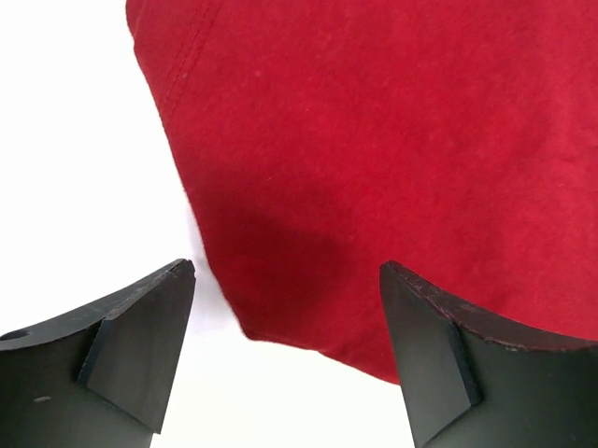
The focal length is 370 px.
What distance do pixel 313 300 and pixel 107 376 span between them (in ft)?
0.332

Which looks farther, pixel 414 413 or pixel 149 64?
pixel 149 64

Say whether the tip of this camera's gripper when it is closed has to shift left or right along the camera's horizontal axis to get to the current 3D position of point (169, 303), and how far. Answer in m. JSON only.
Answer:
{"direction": "left", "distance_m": 0.040}

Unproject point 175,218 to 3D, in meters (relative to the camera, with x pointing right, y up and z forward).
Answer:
(-0.055, 0.005, 0.159)

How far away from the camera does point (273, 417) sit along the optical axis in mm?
181

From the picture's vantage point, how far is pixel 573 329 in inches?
8.02

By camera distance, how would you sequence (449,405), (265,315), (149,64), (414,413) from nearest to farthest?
(449,405)
(414,413)
(149,64)
(265,315)

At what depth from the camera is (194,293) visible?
6.50 inches

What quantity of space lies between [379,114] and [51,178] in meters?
0.143

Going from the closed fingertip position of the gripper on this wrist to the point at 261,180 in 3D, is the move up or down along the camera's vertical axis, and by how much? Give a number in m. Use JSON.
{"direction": "up", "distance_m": 0.038}

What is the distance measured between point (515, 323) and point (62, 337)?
99mm

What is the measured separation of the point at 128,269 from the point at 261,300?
2.35 inches

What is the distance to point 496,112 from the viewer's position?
7.00 inches

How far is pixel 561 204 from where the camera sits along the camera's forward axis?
19.2cm

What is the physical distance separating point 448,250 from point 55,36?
0.196 metres

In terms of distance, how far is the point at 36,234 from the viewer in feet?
0.491

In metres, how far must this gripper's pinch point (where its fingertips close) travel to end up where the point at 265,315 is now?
0.033

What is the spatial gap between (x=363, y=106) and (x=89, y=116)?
0.116 m

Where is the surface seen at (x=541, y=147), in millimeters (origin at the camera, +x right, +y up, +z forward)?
(123, 42, 185)

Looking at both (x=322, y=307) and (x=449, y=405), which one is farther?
(x=322, y=307)

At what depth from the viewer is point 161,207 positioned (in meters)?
0.157

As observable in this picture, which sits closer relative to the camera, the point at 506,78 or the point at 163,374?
the point at 163,374

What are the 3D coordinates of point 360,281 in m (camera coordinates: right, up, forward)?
(0.028, -0.025, 0.177)

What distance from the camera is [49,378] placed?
67 mm

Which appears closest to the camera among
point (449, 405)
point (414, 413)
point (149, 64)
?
point (449, 405)

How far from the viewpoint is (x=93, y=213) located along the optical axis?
153 millimetres

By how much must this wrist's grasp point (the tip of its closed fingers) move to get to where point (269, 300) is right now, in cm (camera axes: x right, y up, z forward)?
(-0.9, -1.7, 2.0)
